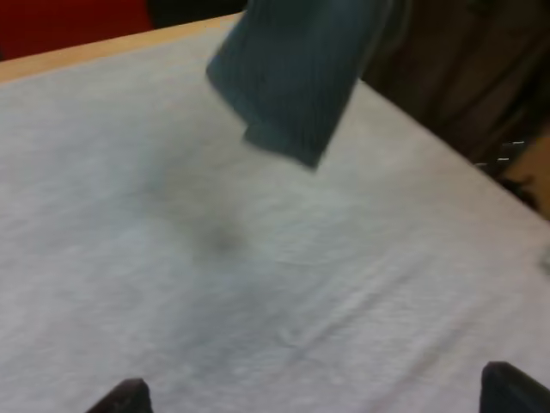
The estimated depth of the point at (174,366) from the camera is 37.8 cm.
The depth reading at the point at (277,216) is 49.5 cm.
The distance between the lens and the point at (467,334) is 46.9 cm.
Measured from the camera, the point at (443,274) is 50.4 cm away.
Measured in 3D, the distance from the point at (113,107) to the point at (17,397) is 29.2 cm.
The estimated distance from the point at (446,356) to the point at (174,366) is 22.8 cm.
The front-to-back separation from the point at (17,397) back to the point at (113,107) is 18.8 cm.
